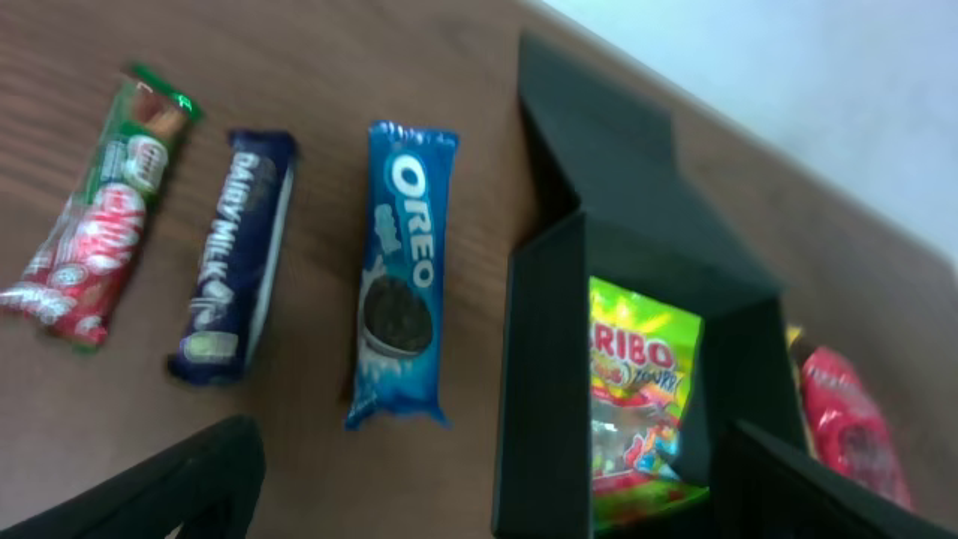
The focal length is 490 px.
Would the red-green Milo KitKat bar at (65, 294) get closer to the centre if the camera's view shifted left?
yes
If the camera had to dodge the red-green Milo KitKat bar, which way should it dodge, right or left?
right
